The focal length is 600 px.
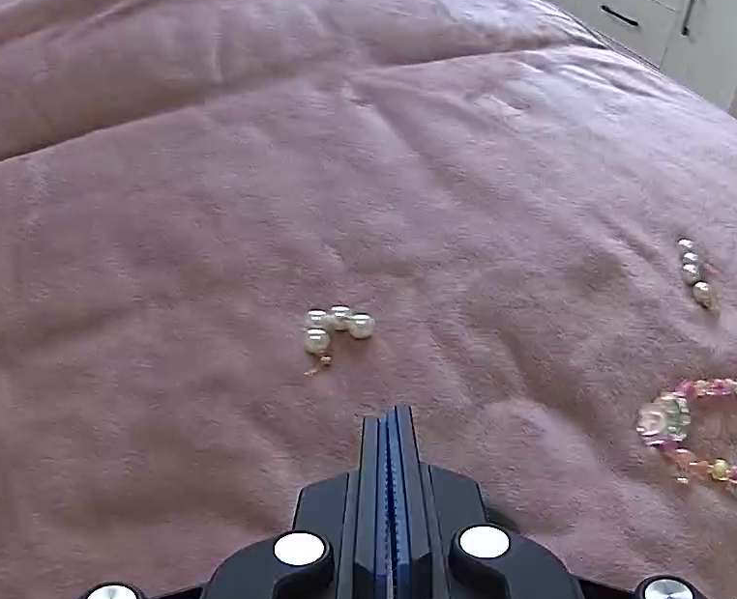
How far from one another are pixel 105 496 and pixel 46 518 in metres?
0.029

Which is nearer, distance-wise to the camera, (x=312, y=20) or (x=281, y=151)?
(x=281, y=151)

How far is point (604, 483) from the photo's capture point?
9.39 inches

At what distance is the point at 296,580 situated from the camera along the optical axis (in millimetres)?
69

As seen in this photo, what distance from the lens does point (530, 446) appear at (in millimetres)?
251

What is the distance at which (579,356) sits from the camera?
0.933 ft

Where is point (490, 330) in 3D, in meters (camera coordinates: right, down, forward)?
(0.061, 0.016, 0.295)

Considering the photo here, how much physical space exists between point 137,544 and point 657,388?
25.0 centimetres

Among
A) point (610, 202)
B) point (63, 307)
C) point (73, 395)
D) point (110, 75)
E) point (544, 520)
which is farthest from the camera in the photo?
point (110, 75)

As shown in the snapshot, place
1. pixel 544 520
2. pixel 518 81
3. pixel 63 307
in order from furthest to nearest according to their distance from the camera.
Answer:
pixel 518 81, pixel 63 307, pixel 544 520

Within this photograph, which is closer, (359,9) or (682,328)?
(682,328)

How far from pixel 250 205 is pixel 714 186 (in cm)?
33.9

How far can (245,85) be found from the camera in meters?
0.461

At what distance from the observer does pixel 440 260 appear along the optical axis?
32.7cm

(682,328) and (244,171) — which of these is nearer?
(682,328)

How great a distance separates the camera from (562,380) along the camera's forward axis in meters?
0.275

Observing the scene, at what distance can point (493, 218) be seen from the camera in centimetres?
35.3

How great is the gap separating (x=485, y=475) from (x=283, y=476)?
0.084m

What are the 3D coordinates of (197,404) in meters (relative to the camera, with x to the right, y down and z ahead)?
(-0.076, 0.047, 0.256)

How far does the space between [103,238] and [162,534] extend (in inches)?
7.42

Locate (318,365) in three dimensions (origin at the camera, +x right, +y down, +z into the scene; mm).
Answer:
(-23, 31, 275)

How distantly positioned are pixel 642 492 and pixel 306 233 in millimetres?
226

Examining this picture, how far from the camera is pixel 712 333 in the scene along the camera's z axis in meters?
0.291
